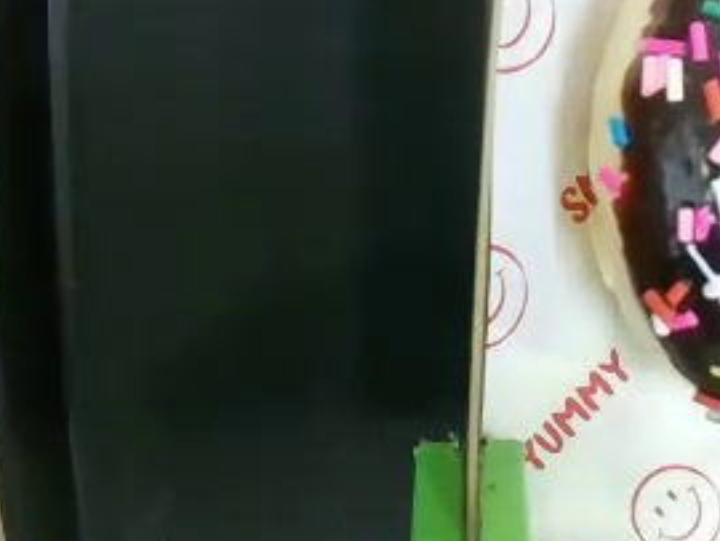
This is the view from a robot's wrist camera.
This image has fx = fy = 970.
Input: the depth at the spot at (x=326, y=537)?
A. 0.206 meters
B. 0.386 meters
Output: A
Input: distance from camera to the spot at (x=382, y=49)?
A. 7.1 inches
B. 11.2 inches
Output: A
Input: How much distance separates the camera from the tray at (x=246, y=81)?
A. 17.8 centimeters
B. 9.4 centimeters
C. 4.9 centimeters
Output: A
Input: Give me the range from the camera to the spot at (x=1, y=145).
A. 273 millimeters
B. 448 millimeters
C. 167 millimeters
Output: C
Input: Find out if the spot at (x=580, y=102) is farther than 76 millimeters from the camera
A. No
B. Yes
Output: B
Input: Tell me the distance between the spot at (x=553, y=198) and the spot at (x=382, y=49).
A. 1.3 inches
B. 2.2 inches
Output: B
